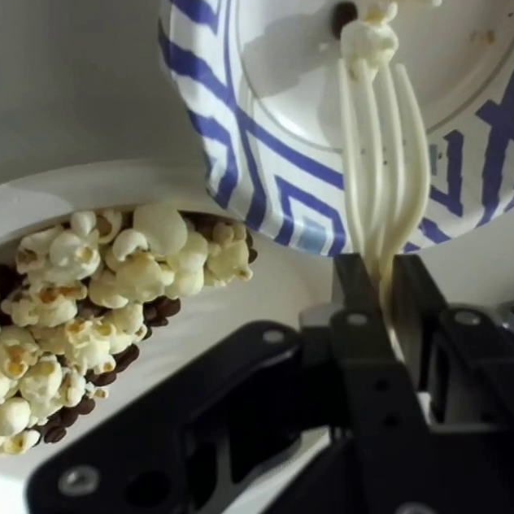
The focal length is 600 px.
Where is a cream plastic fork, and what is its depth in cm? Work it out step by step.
Location: (386, 187)
Edges: (344, 189), (429, 185)
Apparent size = √((429 − 344)² + (189 − 185)²) = 85 px
True size ≈ 2.4 cm
Distance from the camera = focal length × true size ÷ apparent size = 600 × 2.4 ÷ 85 = 16.9 cm
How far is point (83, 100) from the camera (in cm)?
17.6
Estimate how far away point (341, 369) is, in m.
0.103
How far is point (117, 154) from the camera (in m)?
0.190
